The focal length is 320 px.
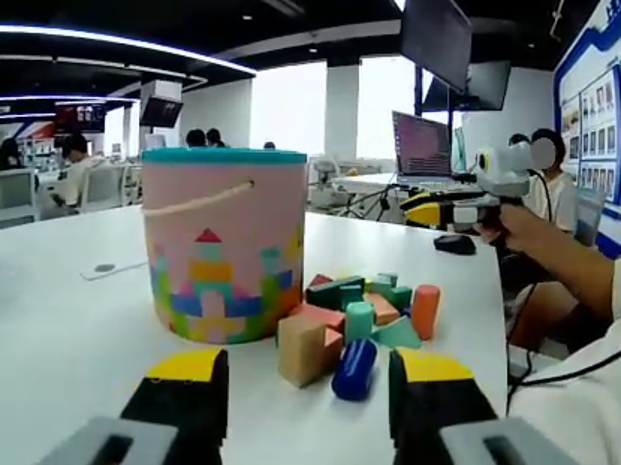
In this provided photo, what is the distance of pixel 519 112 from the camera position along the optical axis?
3.549 meters

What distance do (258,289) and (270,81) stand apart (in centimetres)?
589.3

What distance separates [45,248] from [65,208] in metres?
2.218

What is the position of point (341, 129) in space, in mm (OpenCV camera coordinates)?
(517, -1666, 4904)

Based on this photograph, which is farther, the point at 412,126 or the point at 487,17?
the point at 487,17

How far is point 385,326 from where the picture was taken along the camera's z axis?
33.2 centimetres

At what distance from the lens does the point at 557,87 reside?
3.074 meters

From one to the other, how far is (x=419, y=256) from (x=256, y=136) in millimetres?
5574

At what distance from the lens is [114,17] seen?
108.05 inches

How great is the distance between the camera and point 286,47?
4502 mm

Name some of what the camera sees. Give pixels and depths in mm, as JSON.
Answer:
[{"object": "blue cylinder", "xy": [353, 368], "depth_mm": 247}, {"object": "tan cube", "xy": [304, 347], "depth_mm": 249}, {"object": "orange cylinder", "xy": [425, 308], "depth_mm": 326}]

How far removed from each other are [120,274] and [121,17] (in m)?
4.239

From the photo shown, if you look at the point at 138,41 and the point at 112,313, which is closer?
the point at 112,313

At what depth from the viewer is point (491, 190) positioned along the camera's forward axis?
379mm

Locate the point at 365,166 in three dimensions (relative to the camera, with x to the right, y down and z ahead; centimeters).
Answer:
(84.3, -99.0, 465.4)

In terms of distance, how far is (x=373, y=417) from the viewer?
222mm

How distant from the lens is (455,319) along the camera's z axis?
1.229 feet

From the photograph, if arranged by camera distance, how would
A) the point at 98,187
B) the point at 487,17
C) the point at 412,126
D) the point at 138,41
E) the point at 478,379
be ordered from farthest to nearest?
the point at 138,41 → the point at 487,17 → the point at 98,187 → the point at 412,126 → the point at 478,379
